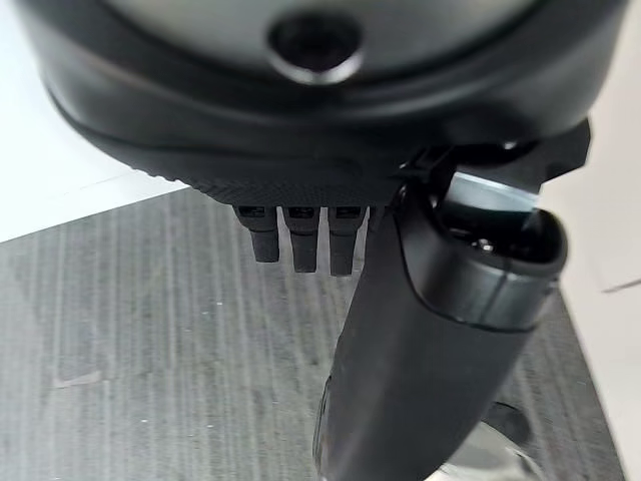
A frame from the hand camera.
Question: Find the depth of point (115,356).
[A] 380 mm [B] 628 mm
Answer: B

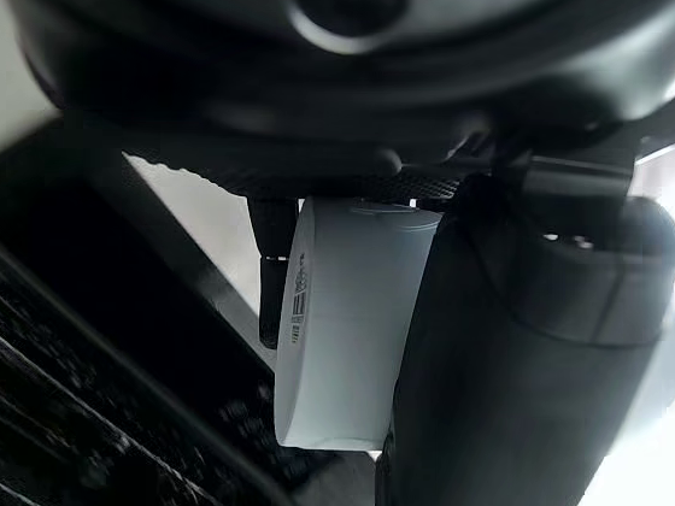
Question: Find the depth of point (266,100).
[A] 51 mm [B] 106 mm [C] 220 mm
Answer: A

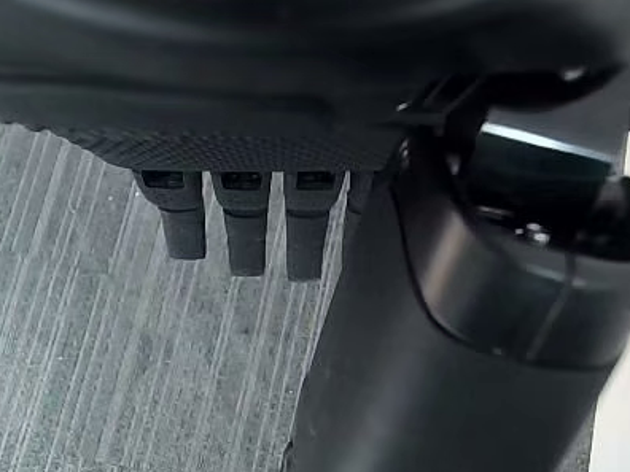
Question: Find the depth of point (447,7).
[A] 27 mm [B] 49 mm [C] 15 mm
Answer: B

